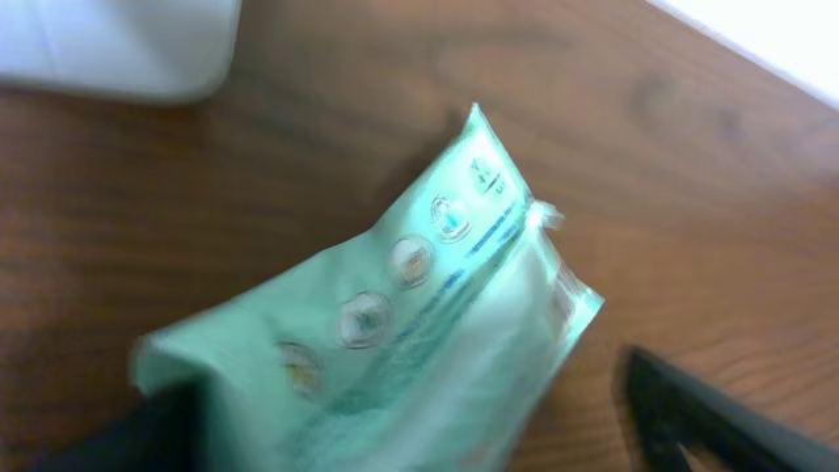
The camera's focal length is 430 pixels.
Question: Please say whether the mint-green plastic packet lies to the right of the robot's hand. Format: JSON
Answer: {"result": false}

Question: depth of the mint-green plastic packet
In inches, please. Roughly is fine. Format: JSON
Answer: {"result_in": 4}

